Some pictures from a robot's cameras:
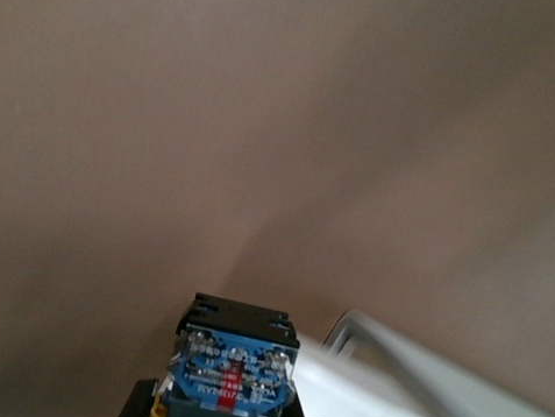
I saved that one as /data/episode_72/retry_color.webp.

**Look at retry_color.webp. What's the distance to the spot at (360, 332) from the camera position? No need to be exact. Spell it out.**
Three hundred thirty-two millimetres

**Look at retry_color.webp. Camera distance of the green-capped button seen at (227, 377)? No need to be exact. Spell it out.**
One hundred twenty-five millimetres

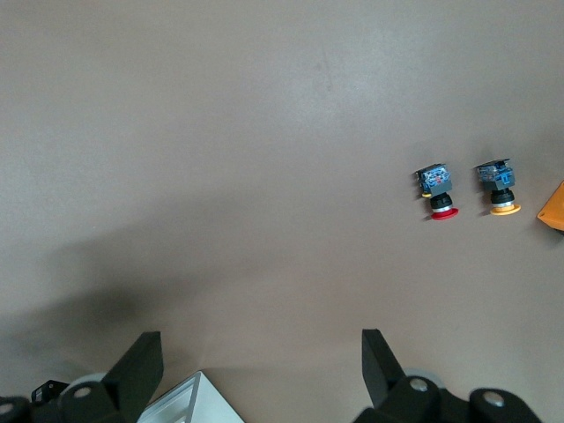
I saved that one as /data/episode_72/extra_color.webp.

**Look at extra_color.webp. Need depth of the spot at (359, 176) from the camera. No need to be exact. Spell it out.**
Four hundred ninety-eight millimetres

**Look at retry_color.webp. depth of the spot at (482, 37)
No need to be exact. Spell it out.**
Three hundred thirty-seven millimetres

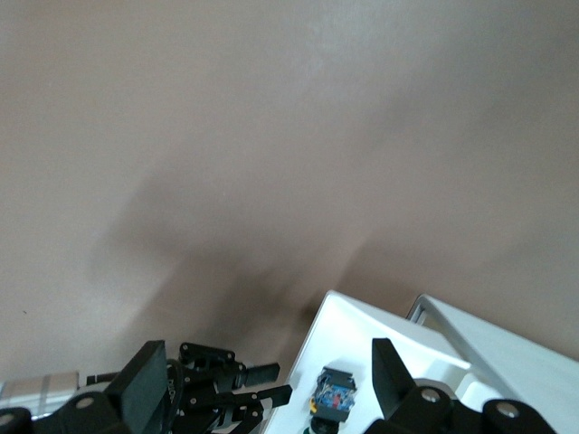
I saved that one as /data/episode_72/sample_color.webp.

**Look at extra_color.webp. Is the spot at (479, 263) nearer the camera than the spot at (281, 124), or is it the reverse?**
The spot at (281, 124)

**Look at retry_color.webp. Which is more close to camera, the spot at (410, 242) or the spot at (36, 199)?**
The spot at (36, 199)

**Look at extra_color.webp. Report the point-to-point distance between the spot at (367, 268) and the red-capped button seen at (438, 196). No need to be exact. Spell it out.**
One hundred forty-nine millimetres

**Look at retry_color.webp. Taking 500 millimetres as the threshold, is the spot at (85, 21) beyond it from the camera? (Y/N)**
N

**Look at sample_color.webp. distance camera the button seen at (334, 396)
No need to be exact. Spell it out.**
Three hundred forty-two millimetres

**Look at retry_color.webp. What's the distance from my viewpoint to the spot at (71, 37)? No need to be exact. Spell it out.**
Two hundred sixty-two millimetres

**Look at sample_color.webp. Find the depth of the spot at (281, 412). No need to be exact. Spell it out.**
Three hundred seventy-four millimetres

